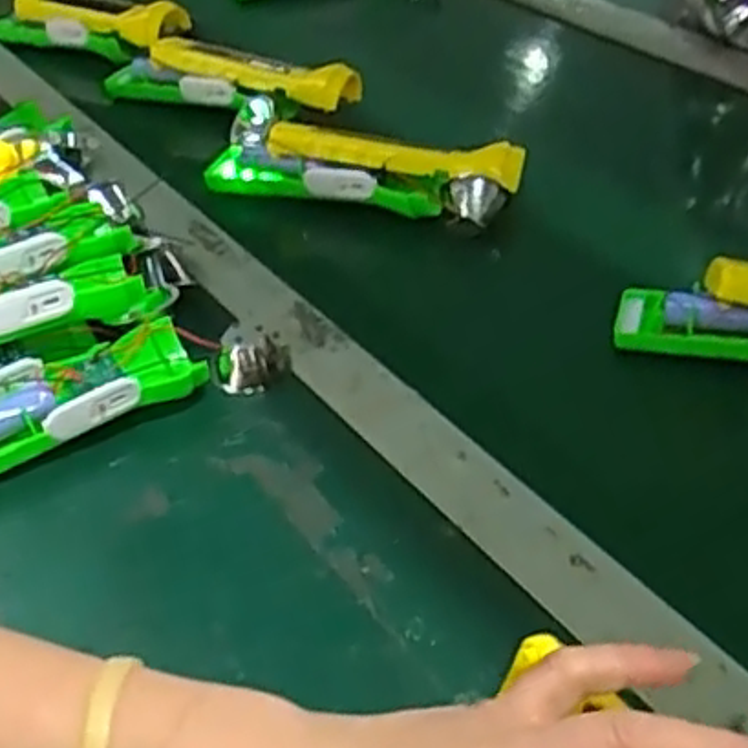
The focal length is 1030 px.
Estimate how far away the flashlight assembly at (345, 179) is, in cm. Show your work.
Endpoints: (213, 159), (519, 187)
Real span ≈ 19.9 cm
Span in pixels = √((519 - 213)² + (187 - 159)²) = 307 px
Distance = focal length · real span / span in pixels = 1030 · 19.9 / 307 = 66.8 cm
